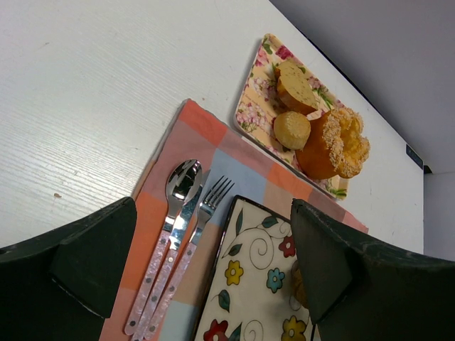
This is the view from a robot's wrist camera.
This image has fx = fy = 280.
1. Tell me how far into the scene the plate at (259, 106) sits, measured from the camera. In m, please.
About 0.473m.
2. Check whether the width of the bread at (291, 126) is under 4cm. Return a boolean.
False
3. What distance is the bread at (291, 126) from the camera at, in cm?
Close to 45.3cm.
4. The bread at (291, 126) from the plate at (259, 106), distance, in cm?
Somewhere around 6.5cm.
